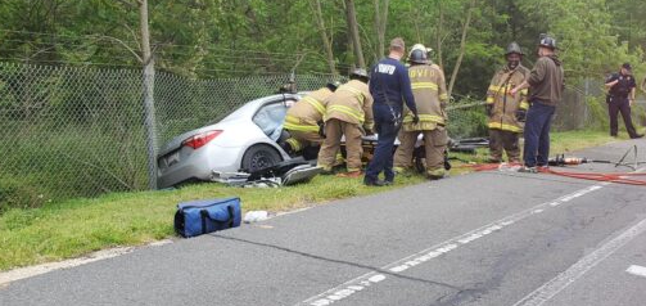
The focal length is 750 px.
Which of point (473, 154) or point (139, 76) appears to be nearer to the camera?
point (139, 76)

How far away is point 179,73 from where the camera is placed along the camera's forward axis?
13.9 metres

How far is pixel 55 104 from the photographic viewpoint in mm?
10636

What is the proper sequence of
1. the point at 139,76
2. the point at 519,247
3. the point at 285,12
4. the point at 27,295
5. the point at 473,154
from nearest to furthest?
1. the point at 27,295
2. the point at 519,247
3. the point at 139,76
4. the point at 473,154
5. the point at 285,12

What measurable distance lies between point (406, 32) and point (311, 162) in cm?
1040

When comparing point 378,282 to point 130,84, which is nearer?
point 378,282

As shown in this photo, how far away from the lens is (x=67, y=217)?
750cm

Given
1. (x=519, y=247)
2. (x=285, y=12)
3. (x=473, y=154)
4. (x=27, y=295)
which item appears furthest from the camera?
(x=285, y=12)

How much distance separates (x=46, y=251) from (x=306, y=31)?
45.2ft

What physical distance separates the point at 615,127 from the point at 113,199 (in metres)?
13.9

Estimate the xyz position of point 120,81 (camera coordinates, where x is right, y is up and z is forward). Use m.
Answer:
(-2.95, 1.04, 11.18)

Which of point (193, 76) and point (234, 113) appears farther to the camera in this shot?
point (193, 76)

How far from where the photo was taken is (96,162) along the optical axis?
11143mm

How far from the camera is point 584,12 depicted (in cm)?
2550

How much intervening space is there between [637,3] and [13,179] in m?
32.8

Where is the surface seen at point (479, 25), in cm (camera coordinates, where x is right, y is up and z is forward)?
(467, 381, 2205)

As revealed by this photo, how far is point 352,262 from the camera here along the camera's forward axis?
5.64 metres

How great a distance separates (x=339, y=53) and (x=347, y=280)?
16.2m

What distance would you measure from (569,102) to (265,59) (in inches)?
419

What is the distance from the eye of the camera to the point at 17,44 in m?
12.4

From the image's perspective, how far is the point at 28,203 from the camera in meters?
10.5

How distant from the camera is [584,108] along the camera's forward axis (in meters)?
23.1

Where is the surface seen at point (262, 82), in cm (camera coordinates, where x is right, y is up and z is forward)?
(-109, 128, 1377)
